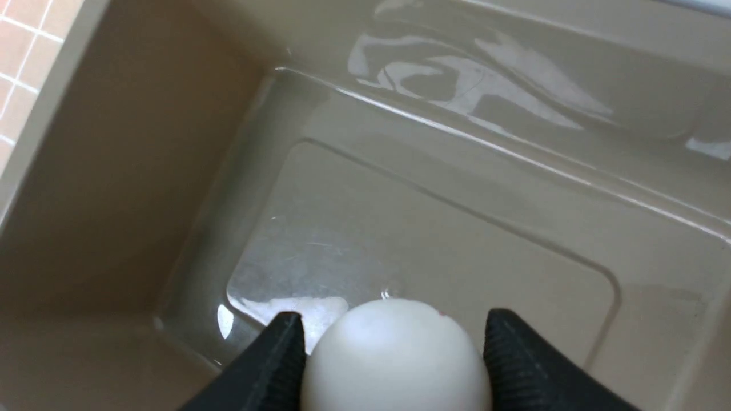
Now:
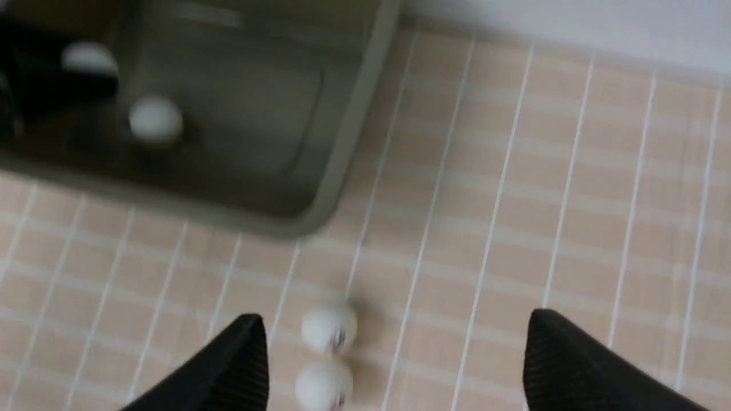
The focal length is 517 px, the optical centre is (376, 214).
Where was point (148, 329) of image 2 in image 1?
out of view
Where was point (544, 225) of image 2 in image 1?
out of view
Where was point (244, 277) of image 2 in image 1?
out of view
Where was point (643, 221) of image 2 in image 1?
out of view
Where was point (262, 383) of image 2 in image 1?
on the gripper
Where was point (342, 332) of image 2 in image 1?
out of view
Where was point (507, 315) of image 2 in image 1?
out of view
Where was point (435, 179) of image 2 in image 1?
out of view
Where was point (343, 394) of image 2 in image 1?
out of view
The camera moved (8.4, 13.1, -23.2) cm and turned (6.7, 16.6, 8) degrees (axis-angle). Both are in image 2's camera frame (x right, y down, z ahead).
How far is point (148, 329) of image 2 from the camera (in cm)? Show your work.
Same point in image 1: out of view, so can't triangulate
Depth by eye ≈ 42.7 cm
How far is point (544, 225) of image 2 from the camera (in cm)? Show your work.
Same point in image 1: out of view, so can't triangulate
Depth by eye ≈ 40.9 cm
